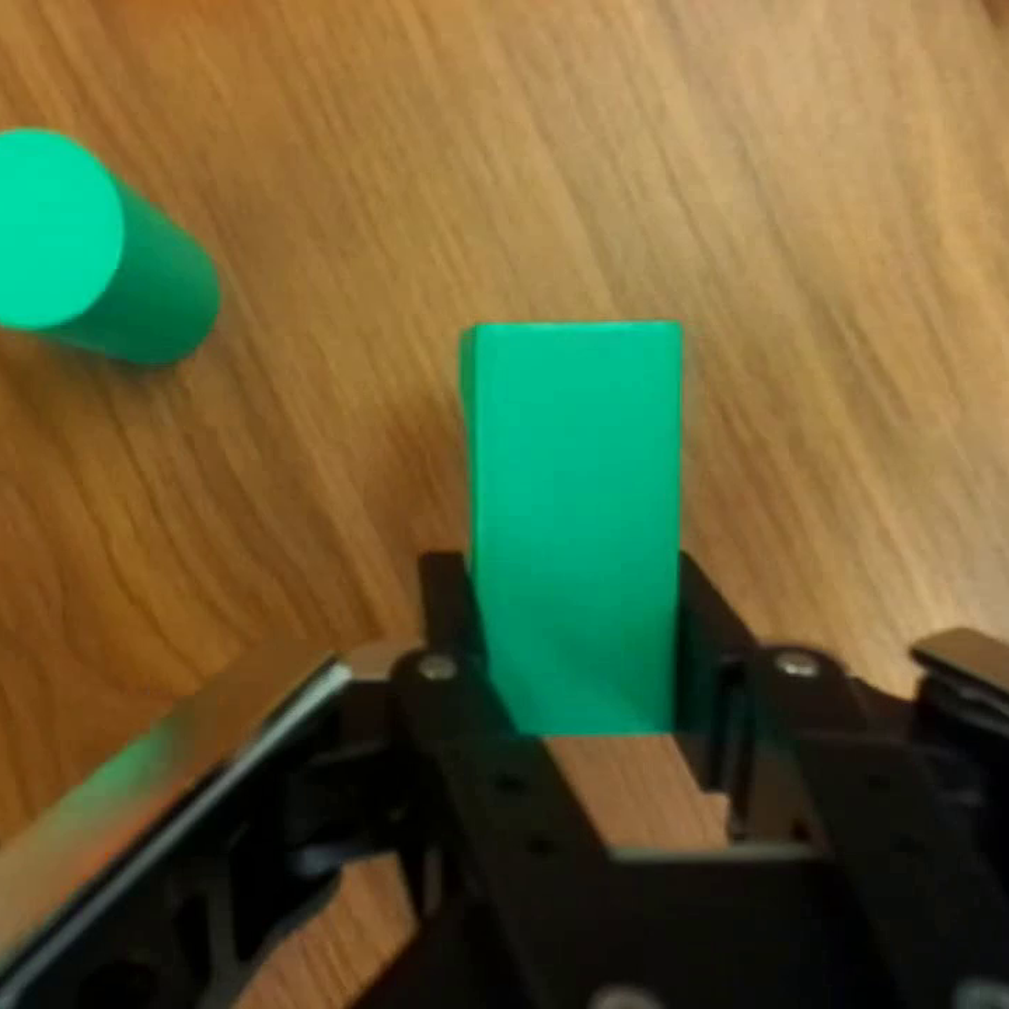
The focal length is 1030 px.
> Okay, and how long is the block?
A) 62mm
B) 107mm
A
> I need the width of the block.
A) 31mm
B) 20mm
C) 48mm
A
